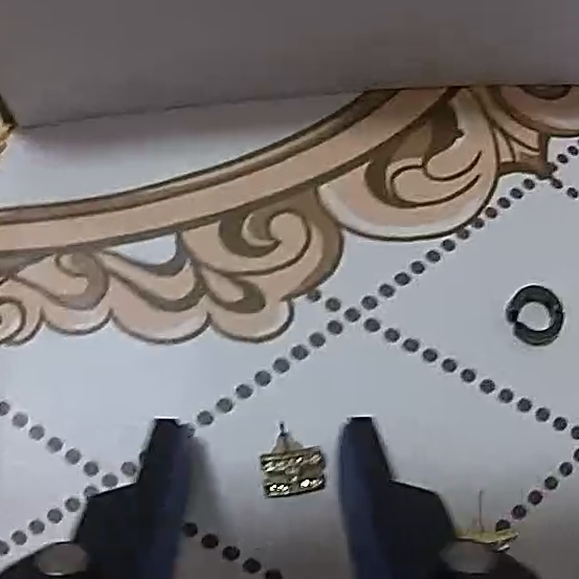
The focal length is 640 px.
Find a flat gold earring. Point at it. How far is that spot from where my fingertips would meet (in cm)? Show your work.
Where the fingertips would meet: at (258, 435), depth ≈ 13.1 cm
Flat gold earring: at (294, 471), depth ≈ 12.6 cm
Ahead = object depth - fingertip depth = 12.6 - 13.1 = -0.5 cm
Right of the fingertips ≈ 0.7 cm
Down from the fingertips ≈ 0.6 cm
Total distance = √(ahead² + right² + down²) = √((-0.5)² + 0.7² + 0.6²) = 1.0 cm
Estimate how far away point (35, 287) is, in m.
0.142
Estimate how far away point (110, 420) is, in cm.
13.0
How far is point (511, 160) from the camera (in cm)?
15.3
